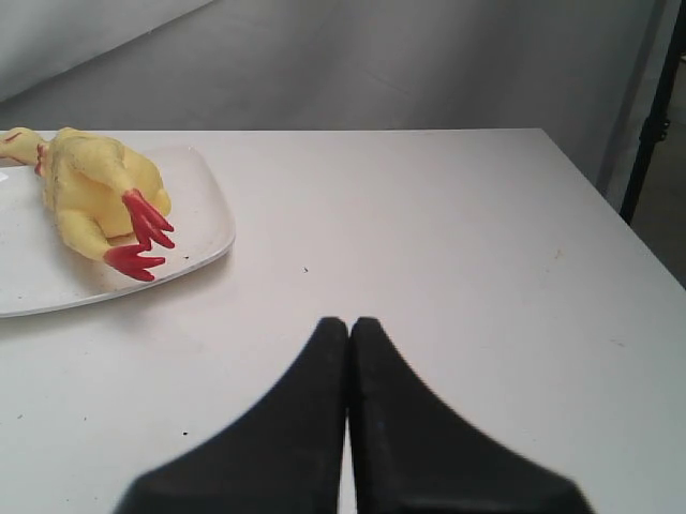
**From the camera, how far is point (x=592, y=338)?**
38.5 cm

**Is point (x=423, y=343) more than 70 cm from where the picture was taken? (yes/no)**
no

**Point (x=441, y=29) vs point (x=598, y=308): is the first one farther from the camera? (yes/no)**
yes

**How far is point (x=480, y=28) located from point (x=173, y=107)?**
51.0 cm

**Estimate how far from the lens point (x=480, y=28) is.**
83.5 cm

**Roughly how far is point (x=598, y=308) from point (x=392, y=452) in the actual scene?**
39.8 cm

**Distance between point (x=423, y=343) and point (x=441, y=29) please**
62.1 cm

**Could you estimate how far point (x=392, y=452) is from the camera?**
6.4 cm

